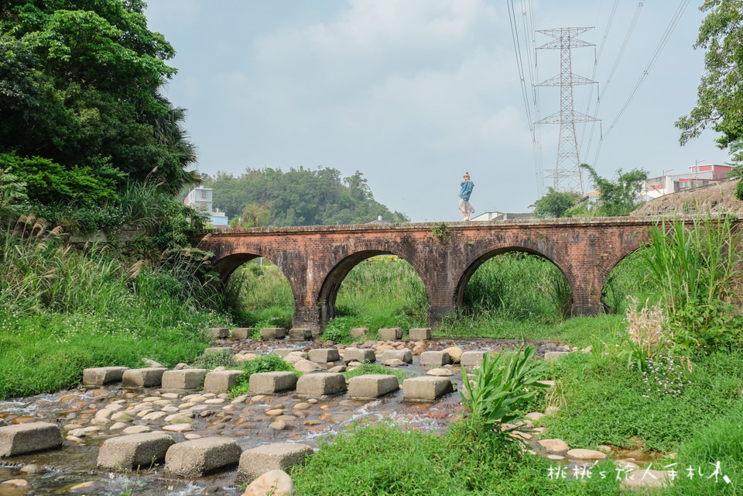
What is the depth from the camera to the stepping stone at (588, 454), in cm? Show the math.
Edge pixels: (565, 454), (605, 454)
Physical span across the view: about 32.5 cm
Span in pixels = 605 - 565 = 40 px
Focal length: about 590 px
Depth = focal length * physical span / span in pixels = 590 * 32.5 / 40 = 479.4 cm
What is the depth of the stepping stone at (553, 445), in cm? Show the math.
Edge pixels: (540, 445), (568, 445)
Physical span across the view: about 23.5 cm
Span in pixels = 568 - 540 = 28 px
Depth = focal length * physical span / span in pixels = 590 * 23.5 / 28 = 495.2 cm
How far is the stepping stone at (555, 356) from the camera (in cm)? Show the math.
Edge pixels: (544, 353), (568, 353)
Physical span across the view: about 32.7 cm
Span in pixels = 568 - 544 = 24 px
Depth = focal length * physical span / span in pixels = 590 * 32.7 / 24 = 803.9 cm
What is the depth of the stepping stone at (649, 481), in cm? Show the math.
Edge pixels: (621, 481), (672, 479)
Physical span across the view: about 33.4 cm
Span in pixels = sqrt((672 - 621)^2 + (481 - 479)^2) = 51 px
Depth = focal length * physical span / span in pixels = 590 * 33.4 / 51 = 386.4 cm
